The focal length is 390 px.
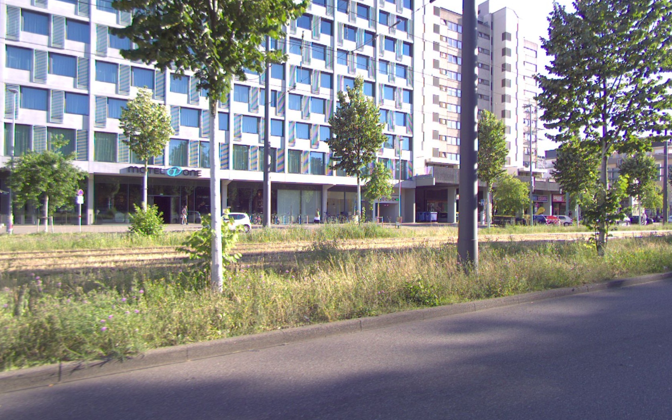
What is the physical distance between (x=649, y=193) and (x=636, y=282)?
77.0m

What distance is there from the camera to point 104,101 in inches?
1258

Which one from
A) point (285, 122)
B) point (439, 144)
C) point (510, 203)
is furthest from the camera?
point (439, 144)

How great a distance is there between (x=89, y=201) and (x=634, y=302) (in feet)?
121

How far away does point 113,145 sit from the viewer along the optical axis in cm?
3242

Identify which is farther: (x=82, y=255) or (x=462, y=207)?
(x=82, y=255)

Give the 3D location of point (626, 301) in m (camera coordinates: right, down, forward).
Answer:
(4.64, 1.40, 6.51)

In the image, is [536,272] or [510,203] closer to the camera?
[536,272]

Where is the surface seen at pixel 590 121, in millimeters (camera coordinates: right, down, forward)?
(6610, -2214, 10442)

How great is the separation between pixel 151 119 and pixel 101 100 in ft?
70.8

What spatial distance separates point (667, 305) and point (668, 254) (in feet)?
17.4

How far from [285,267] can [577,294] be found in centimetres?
508

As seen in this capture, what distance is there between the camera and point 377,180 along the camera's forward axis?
3744cm

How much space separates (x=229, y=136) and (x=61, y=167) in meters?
15.6

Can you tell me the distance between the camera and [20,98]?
29.3m

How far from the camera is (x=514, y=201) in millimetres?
49344

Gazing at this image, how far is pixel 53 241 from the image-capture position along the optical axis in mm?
11903

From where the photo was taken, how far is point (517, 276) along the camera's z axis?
22.2 feet

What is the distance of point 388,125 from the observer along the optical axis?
1881 inches

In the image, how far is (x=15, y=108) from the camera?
94.4 feet

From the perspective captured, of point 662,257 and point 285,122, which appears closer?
point 662,257

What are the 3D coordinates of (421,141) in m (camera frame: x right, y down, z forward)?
(13.49, -10.41, 62.69)

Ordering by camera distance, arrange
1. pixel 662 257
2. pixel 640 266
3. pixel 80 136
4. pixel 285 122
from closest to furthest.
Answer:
pixel 640 266 → pixel 662 257 → pixel 80 136 → pixel 285 122
